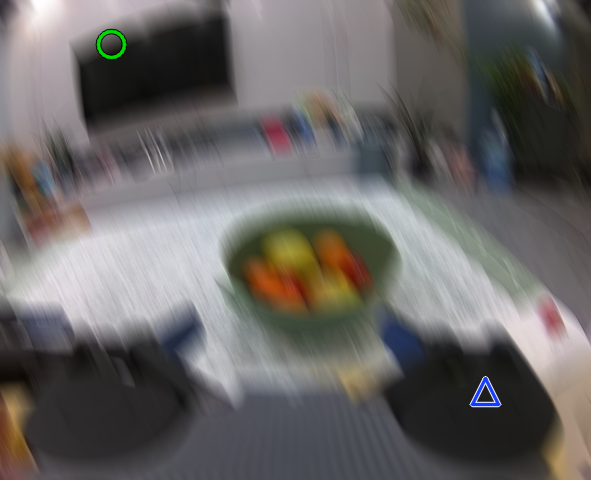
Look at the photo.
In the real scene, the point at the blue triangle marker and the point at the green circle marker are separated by 2.39 m, point to point.
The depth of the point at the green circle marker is 1.28 m.
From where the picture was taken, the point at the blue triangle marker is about 0.05 m away.
